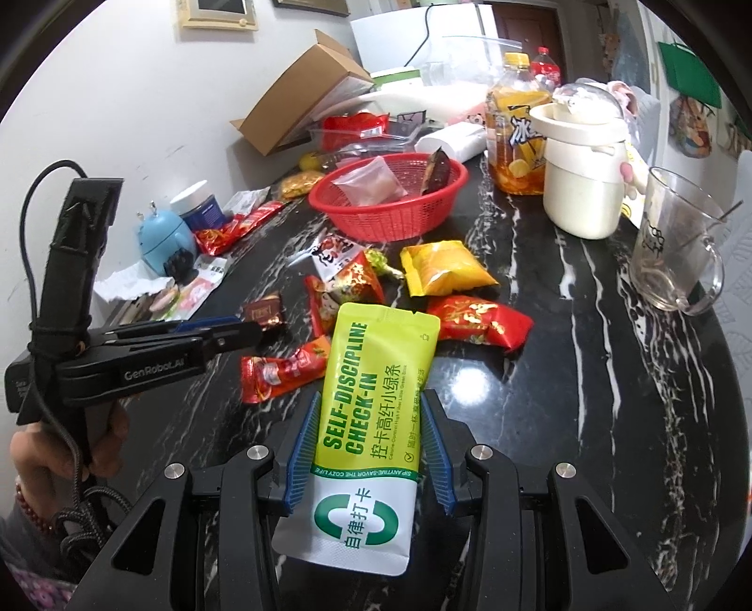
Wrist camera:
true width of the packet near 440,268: 2.4 inches
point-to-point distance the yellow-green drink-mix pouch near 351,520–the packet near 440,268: 6.9 inches
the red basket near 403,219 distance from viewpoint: 10.3 inches
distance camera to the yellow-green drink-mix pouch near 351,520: 3.5 inches
